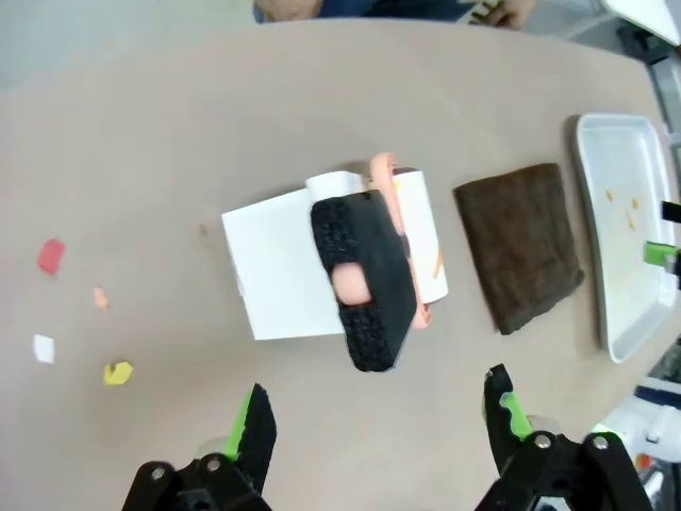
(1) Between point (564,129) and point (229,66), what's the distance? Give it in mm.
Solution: 425 millimeters
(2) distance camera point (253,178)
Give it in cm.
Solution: 30 centimeters
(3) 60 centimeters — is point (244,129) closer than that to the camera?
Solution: yes
